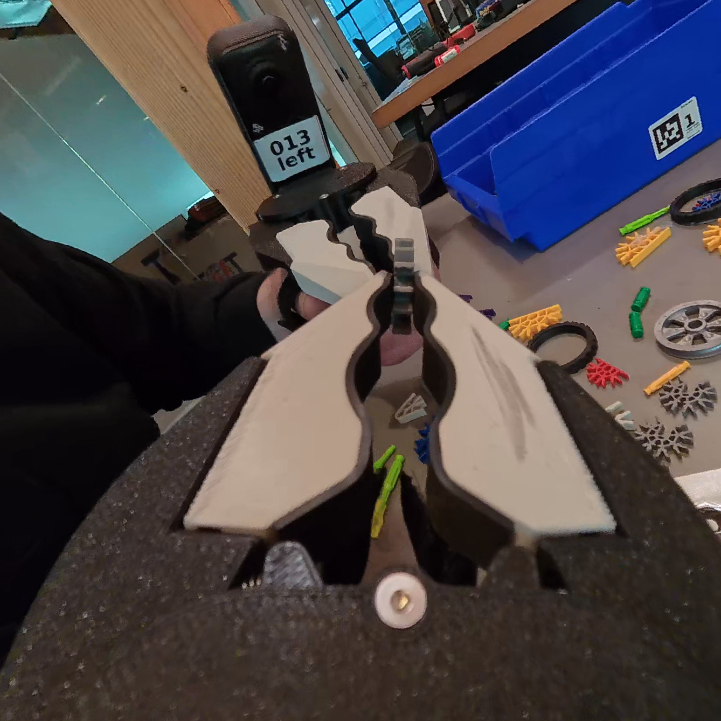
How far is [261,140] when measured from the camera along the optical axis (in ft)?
0.782

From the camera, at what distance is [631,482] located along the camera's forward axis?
0.068 m

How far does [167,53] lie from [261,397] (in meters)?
0.794

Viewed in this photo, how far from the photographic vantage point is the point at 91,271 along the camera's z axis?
388mm

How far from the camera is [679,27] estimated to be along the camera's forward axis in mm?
257

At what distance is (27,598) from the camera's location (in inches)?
9.54

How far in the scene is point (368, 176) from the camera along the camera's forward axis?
0.231m

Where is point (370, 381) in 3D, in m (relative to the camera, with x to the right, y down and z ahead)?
(0.004, 0.004, 0.108)

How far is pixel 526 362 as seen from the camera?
0.092 meters

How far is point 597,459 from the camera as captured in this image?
72 millimetres

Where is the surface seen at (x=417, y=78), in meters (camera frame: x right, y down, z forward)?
(0.107, -0.511, 0.729)

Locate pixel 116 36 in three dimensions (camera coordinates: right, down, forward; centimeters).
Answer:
(-36.6, -49.9, 66.2)

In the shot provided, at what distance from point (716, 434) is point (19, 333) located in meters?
0.387

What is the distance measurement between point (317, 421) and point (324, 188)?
0.191 metres

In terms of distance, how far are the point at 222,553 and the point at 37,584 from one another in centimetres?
24.5

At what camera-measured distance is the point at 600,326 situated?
0.840 feet
